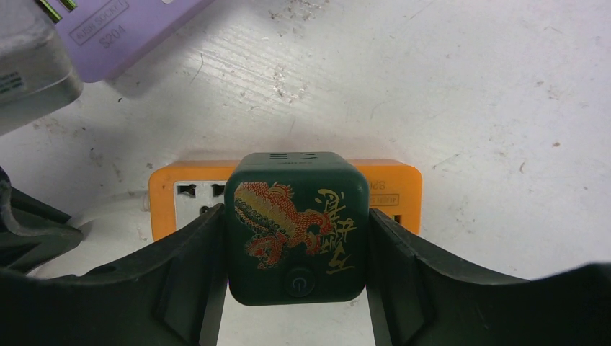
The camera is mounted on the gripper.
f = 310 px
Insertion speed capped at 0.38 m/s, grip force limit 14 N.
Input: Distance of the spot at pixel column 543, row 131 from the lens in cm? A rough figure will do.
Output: ~22 cm
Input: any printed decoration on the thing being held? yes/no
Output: yes, there's a printed design
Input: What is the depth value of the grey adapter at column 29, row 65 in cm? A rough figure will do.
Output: ~7 cm
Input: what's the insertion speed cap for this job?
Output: 0.38 m/s
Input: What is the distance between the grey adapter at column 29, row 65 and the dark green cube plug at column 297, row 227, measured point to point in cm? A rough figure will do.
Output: ~9 cm
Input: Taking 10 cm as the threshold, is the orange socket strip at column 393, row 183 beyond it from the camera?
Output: yes
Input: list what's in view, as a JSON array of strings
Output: ["dark green cube with a dragon print", "orange power strip", "purple power strip", "grey block-shaped object", "black object at left edge", "black gripper fingers", "white work surface"]
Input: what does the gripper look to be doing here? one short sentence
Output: It looks to be plugging a dark green cube into an orange power strip, or pulling it out.
